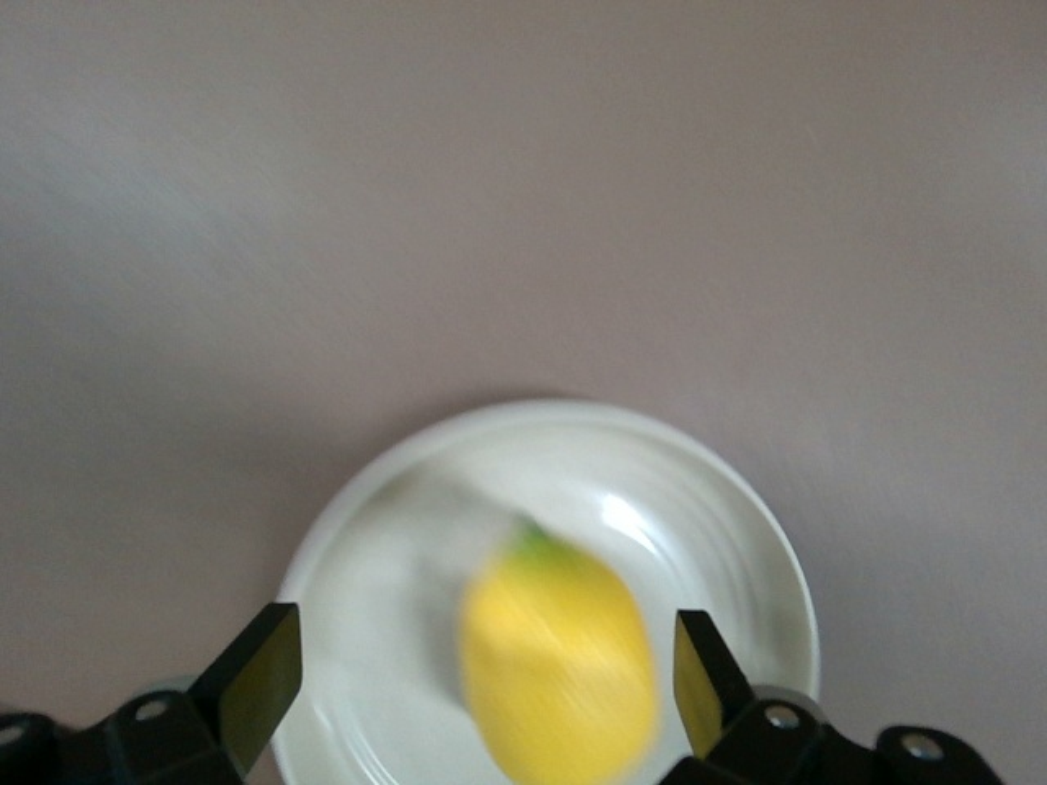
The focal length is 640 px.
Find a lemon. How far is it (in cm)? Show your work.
Location: (558, 663)
Opposite edges: (462, 663), (648, 644)
Apparent size = sqrt((648 - 462)**2 + (663 - 644)**2) = 187 px
Actual size ~ 5.5 cm
Depth = focal length * actual size / apparent size = 640 * 5.5 / 187 = 18.8 cm
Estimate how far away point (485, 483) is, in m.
0.227
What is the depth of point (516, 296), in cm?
23.6
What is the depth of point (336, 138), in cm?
22.6
